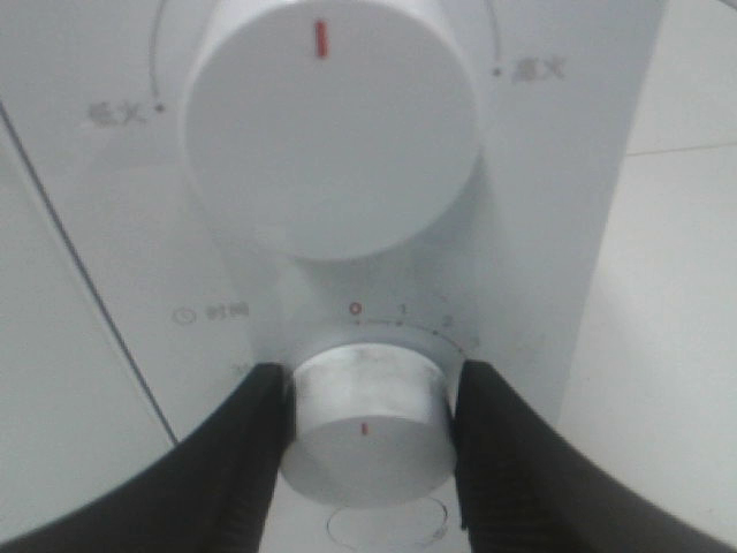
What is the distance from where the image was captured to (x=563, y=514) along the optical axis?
3.14 inches

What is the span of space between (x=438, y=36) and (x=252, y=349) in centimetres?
7.0

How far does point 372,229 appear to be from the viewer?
0.254 feet

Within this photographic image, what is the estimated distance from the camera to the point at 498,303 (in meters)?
0.111

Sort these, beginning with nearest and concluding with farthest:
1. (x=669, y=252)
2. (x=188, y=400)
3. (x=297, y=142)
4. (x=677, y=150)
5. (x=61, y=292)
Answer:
(x=297, y=142) → (x=61, y=292) → (x=188, y=400) → (x=669, y=252) → (x=677, y=150)

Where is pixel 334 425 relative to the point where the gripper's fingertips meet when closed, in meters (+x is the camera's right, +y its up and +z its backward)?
(-0.006, 0.000, 0.015)

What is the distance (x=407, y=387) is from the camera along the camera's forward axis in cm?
11.0

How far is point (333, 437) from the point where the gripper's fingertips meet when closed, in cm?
1.5

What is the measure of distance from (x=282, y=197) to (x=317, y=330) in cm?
4.2

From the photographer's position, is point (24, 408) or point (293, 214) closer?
point (293, 214)

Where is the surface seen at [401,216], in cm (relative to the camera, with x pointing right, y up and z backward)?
(0.4, 0.5, -7.6)

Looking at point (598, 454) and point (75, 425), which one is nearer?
point (598, 454)

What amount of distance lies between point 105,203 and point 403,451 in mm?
69

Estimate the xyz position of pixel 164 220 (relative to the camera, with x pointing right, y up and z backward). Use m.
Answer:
(-0.032, 0.006, -0.090)

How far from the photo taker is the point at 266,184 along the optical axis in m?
0.072

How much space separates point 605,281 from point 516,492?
0.215 meters

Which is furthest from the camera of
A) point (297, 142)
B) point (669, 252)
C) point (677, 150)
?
point (677, 150)

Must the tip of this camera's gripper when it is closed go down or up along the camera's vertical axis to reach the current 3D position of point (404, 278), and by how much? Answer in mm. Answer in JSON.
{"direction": "up", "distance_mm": 27}

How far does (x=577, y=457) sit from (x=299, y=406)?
0.169ft

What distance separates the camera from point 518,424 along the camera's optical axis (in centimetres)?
9.7

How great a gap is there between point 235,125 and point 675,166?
1.198 ft

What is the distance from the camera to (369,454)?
4.34 inches

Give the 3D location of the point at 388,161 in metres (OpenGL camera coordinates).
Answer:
(0.002, 0.012, -0.071)

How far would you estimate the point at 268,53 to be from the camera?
6.2 centimetres

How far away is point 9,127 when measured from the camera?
0.256ft

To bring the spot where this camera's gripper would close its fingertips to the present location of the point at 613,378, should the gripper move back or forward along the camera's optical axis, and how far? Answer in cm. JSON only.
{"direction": "forward", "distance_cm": 12.9}

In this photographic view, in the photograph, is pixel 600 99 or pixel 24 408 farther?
pixel 24 408
